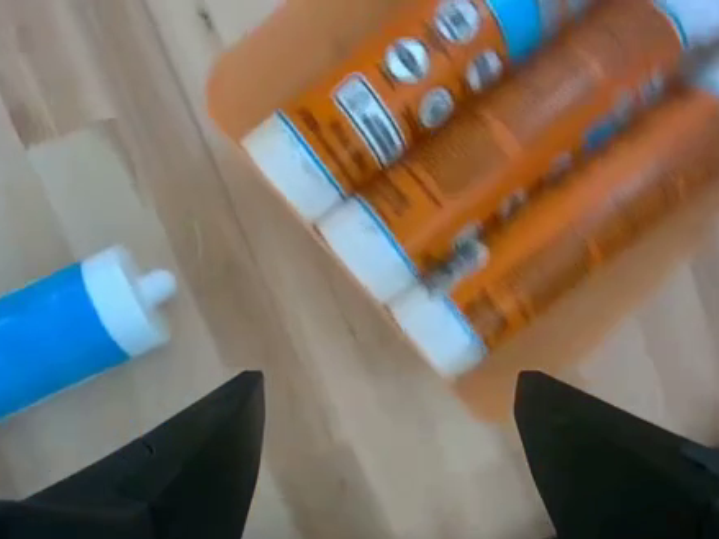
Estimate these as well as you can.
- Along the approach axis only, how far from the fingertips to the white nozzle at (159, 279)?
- 12.3 cm
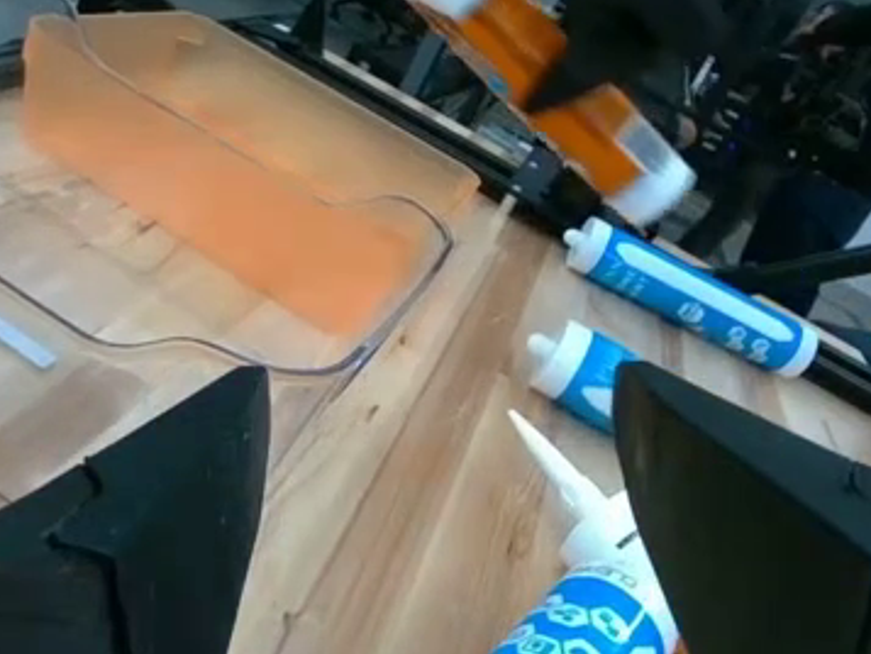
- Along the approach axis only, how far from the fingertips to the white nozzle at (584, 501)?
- 19.7 cm
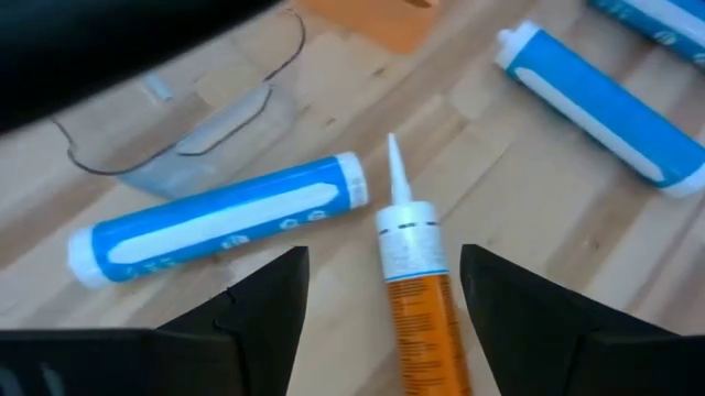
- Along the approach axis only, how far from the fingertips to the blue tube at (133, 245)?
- 12.8 cm
